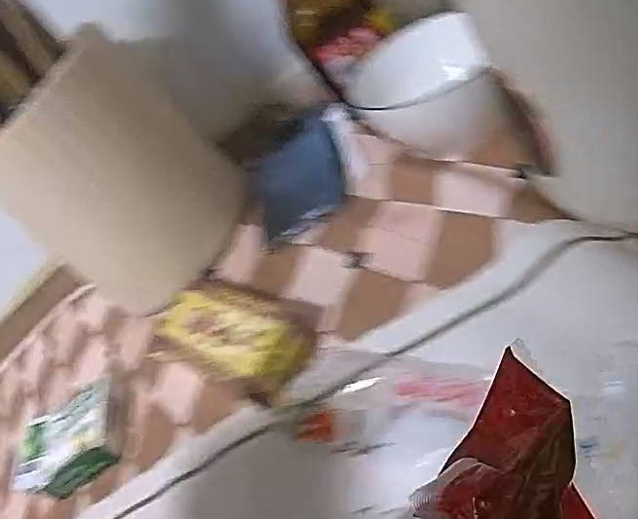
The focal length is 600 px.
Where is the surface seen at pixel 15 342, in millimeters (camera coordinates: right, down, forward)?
(-367, 74, 642)

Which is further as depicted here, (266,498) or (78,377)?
(78,377)

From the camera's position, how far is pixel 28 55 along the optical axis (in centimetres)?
35.1

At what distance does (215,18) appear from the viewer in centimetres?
49.5

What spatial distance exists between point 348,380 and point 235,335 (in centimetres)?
8.7

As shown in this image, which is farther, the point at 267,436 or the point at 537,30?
the point at 267,436

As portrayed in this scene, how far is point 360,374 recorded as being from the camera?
0.300 meters

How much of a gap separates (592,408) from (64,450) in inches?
14.79

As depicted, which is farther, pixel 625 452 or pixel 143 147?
pixel 143 147

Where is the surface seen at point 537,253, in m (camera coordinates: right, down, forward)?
(0.105, -0.005, 0.279)

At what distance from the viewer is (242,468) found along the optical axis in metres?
0.311

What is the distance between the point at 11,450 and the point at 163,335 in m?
0.260

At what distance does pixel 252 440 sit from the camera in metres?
0.319

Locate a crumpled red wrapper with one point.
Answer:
[518, 484]

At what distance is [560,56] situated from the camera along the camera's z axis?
0.680 feet

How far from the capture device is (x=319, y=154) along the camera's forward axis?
45.6 centimetres

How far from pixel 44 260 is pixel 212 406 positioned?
1.211ft

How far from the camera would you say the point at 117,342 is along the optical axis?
48.9 cm
